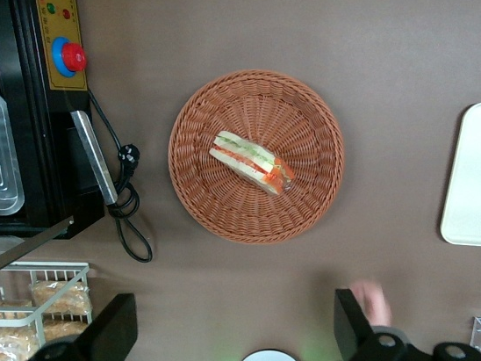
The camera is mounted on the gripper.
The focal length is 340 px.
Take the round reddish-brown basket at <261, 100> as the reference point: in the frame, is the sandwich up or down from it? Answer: Down.
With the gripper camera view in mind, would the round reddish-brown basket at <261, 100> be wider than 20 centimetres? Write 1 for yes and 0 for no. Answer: 1
